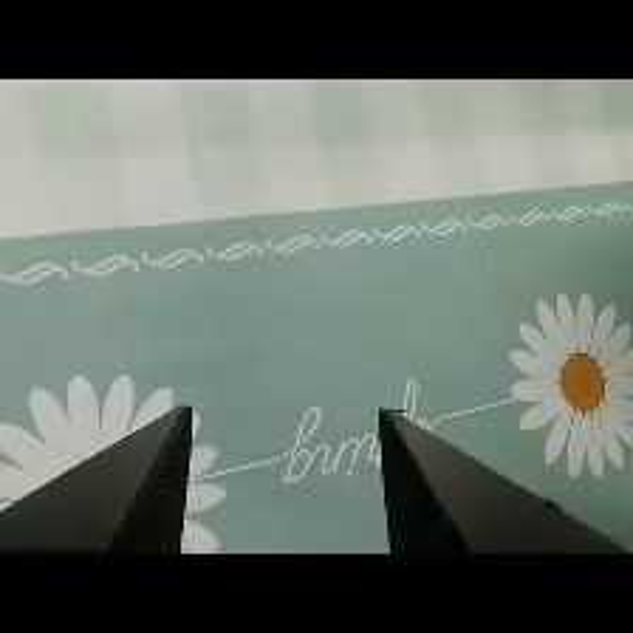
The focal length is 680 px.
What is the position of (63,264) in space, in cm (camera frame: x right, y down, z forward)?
(-11.4, -3.1, 33.5)

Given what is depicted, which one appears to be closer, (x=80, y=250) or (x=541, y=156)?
(x=80, y=250)

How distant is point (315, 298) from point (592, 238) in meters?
0.220

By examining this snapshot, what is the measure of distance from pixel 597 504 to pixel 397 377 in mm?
168

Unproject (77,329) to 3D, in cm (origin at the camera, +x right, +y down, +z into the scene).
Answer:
(-10.7, 0.1, 33.3)

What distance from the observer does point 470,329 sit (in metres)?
0.423

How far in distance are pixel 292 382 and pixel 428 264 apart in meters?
0.118

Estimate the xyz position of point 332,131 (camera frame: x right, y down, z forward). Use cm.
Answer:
(2.2, -11.7, 40.5)

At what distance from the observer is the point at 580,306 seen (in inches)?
18.15

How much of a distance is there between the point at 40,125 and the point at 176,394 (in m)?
0.151

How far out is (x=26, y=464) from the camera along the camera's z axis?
31.5 centimetres

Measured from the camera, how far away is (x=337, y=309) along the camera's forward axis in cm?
39.0

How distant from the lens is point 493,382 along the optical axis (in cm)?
42.4

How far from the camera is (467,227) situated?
43.4 centimetres

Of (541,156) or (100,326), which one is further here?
(541,156)

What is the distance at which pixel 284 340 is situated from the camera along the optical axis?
374 millimetres

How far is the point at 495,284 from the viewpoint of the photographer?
436 millimetres

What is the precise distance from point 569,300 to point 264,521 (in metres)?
0.256

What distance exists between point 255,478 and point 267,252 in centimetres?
12.3

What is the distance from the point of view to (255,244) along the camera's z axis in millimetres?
376
